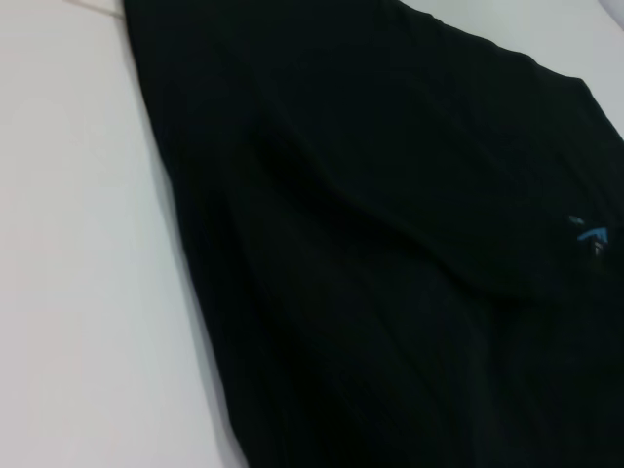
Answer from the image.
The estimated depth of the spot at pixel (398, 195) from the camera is 31 cm.
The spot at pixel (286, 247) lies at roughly 24 cm from the camera.
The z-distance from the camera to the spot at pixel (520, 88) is 53 cm.
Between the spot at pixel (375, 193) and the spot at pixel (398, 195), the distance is 2 cm.
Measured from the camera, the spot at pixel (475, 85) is 47 cm away.
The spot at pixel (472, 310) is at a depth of 28 cm.
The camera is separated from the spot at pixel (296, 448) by 20 cm.
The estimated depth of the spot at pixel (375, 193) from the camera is 30 cm.
